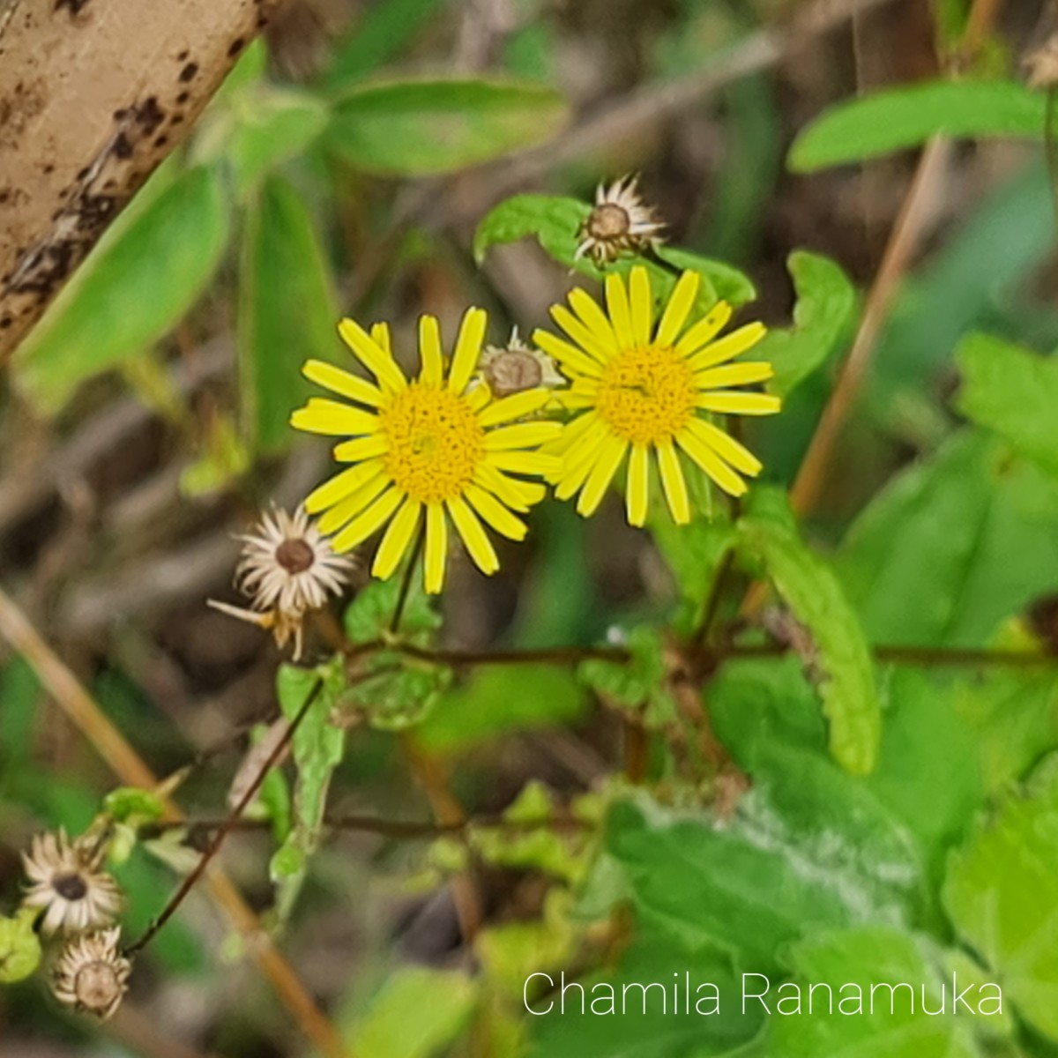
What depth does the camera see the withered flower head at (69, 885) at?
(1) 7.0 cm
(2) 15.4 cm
2

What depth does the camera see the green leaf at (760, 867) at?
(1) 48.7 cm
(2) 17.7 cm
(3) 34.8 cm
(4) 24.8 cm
2

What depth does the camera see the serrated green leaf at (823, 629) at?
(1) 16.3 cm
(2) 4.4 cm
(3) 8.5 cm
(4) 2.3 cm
1

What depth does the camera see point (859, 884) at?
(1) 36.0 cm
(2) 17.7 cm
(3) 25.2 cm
2

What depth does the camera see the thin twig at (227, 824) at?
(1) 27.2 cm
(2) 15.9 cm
2

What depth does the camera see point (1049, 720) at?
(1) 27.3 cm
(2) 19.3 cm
2

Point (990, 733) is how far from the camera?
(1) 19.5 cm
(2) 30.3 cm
1

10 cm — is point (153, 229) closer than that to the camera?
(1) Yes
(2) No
2

